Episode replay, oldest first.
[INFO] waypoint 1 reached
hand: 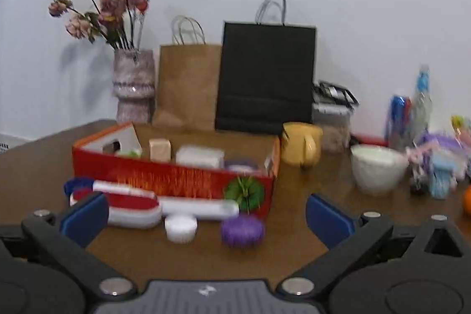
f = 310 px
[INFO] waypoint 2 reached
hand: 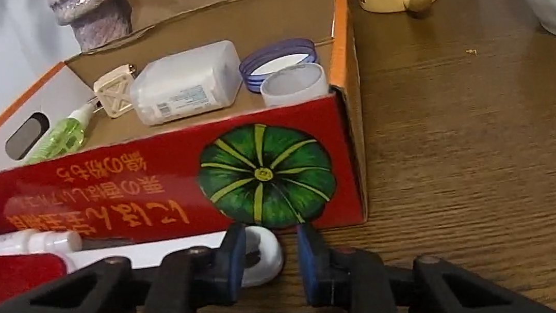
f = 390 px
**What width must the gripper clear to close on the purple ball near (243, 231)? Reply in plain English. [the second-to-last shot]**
5.5 centimeters or so.

